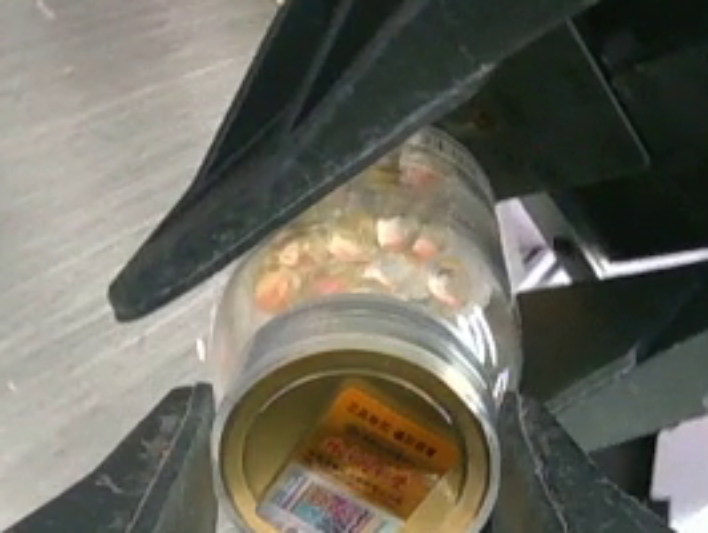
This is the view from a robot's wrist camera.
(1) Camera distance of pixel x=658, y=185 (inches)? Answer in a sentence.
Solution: Pixel x=658, y=185 lies at roughly 7.5 inches from the camera.
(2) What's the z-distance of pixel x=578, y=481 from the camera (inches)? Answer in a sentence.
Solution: The range from the camera to pixel x=578, y=481 is 4.2 inches.
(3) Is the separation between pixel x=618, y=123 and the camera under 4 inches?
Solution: Nope.
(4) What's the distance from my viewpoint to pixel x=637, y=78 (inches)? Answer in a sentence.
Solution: The distance between the lens and pixel x=637, y=78 is 6.9 inches.
